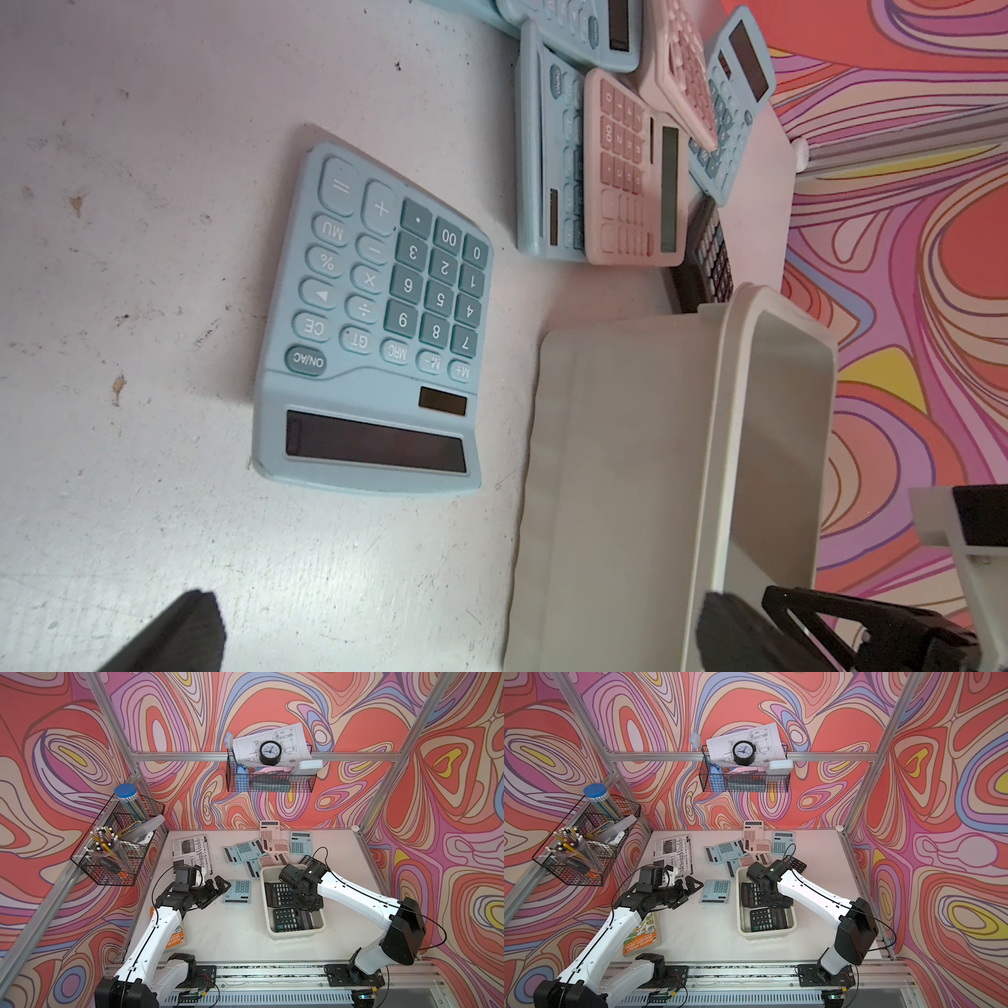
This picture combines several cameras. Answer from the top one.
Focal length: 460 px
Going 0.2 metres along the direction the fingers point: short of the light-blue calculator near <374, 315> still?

Nope.

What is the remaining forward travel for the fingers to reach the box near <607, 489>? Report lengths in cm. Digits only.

14.5

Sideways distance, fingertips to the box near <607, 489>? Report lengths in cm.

right: 7.1

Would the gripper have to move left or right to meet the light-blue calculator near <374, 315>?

left

